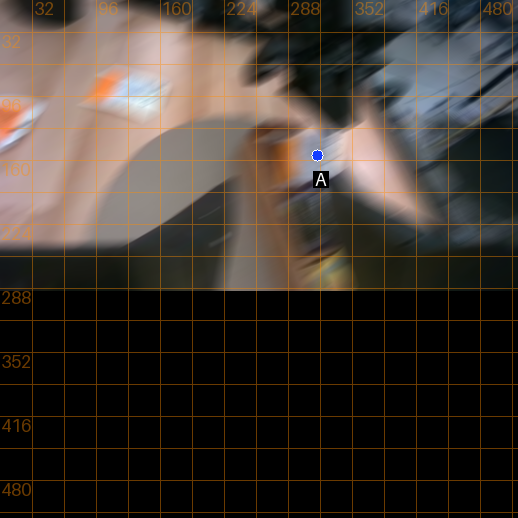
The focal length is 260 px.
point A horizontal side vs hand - Right.
